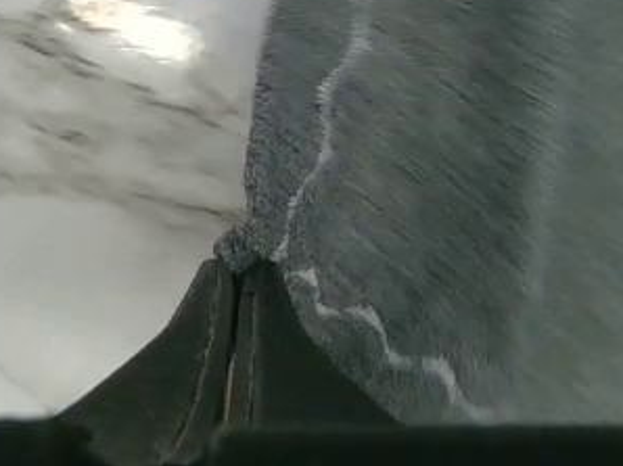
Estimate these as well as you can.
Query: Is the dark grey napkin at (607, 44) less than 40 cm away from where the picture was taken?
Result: yes
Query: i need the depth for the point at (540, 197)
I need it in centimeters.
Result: 18.1
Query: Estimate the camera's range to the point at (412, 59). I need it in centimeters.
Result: 16.8
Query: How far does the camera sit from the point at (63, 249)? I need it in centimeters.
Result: 19.9
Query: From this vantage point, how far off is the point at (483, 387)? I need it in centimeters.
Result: 20.6
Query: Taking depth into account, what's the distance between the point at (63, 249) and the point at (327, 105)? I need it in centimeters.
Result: 7.5
